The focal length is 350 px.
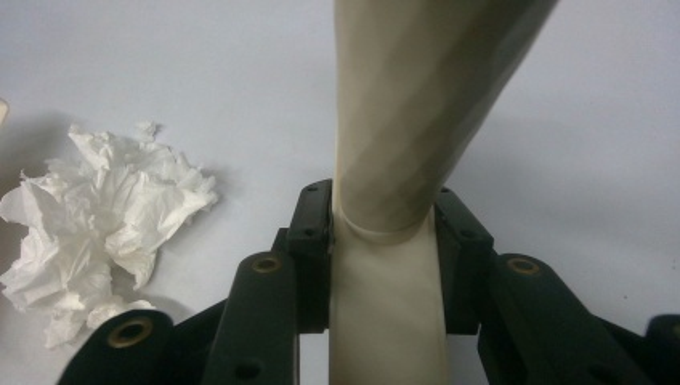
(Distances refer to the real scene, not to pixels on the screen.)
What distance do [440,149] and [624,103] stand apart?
18.0 cm

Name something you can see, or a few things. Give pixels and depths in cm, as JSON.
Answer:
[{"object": "brush handle", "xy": [393, 199], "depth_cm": 7.0}, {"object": "paper", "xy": [103, 233], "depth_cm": 18.6}]

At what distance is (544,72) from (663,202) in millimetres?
88

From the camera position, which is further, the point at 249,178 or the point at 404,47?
the point at 249,178

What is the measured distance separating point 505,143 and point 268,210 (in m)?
0.133

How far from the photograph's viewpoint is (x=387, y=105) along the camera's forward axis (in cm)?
4.9

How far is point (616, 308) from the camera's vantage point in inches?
5.46

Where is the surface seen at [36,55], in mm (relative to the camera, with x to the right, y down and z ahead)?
(-295, -133, 338)

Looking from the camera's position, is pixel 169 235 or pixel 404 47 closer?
pixel 404 47

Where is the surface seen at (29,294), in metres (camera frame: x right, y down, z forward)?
(-0.146, 0.048, 0.163)

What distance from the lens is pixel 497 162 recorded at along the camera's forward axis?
0.584 ft

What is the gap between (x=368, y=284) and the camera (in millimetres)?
81

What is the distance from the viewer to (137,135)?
0.253 metres

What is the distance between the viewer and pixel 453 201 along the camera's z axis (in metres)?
0.094

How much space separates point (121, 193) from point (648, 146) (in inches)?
10.78

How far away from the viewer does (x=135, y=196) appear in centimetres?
19.6

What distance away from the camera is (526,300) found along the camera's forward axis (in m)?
0.061

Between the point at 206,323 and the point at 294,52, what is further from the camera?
the point at 294,52
